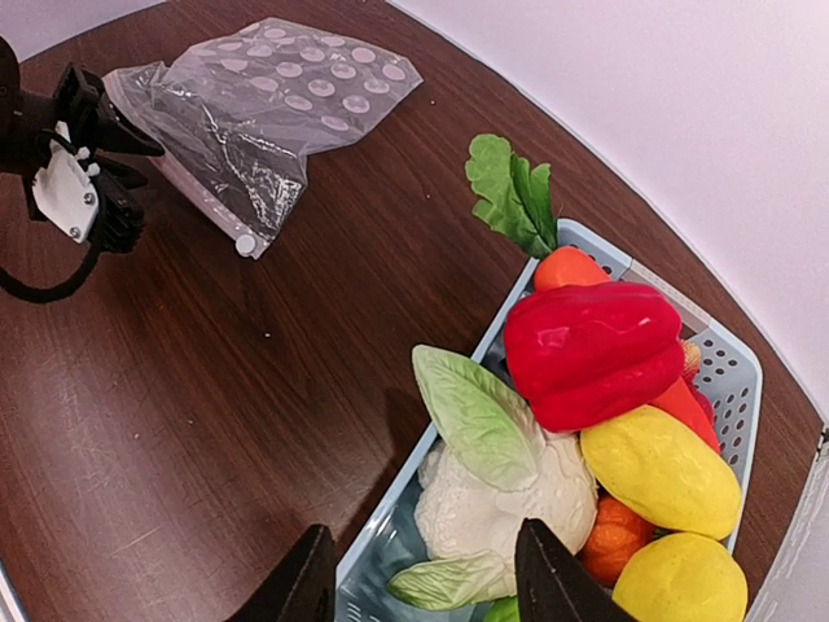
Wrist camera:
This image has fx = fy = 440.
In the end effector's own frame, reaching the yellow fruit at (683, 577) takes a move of 125 millimetres to the right, 95 millimetres down and 31 millimetres forward.
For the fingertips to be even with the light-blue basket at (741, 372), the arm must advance 175 millimetres.
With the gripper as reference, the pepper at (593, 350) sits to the right.
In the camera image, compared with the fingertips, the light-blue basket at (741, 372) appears higher.
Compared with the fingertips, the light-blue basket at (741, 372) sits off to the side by 250 millimetres to the right.
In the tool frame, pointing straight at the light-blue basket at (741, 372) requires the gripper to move down.
